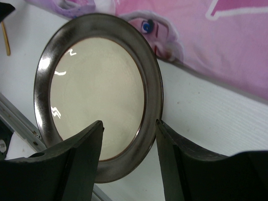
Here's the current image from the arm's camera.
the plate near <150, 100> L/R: right
